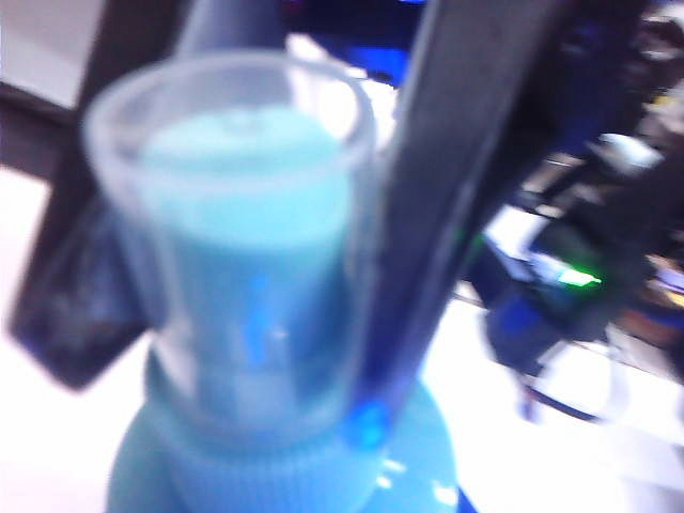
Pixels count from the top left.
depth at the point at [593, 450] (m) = 0.407
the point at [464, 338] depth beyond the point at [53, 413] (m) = 0.201
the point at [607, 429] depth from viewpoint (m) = 0.437
